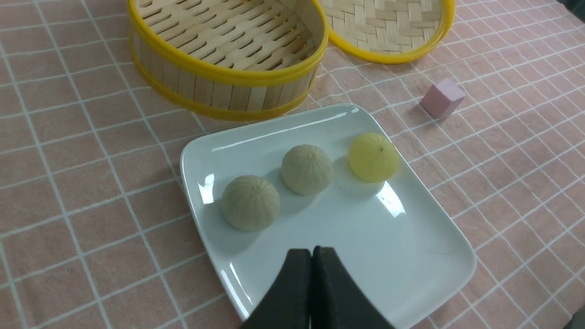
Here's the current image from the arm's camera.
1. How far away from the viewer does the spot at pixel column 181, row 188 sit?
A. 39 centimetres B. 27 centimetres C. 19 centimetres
A
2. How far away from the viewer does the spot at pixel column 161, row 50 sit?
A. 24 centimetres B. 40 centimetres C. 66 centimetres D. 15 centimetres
B
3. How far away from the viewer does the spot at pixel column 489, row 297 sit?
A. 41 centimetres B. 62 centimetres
A
